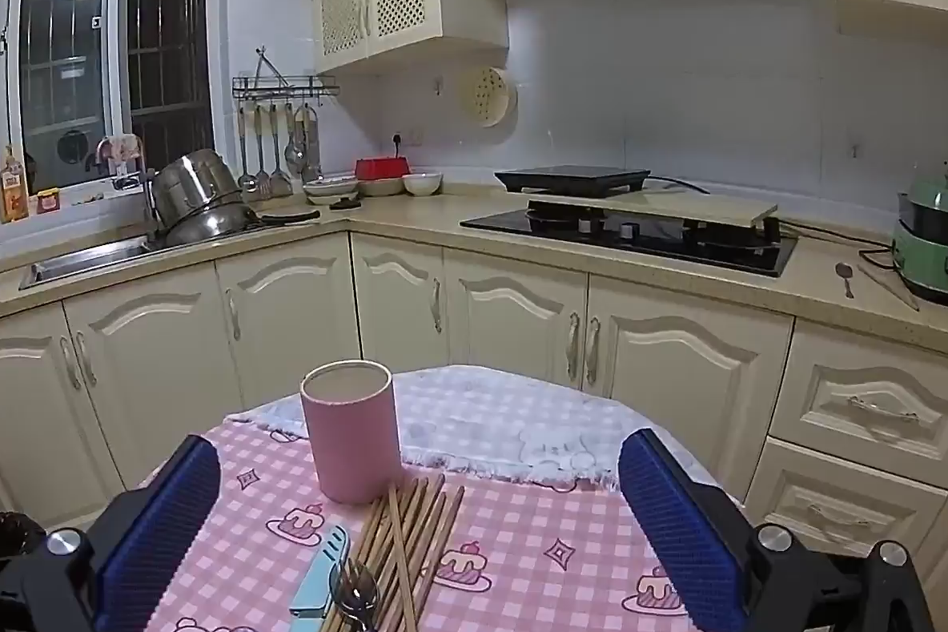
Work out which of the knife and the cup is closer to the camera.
The knife, it seems.
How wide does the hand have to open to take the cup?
It measures about 0.077 m.
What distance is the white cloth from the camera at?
Approximately 0.527 m.
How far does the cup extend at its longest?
close to 0.134 m
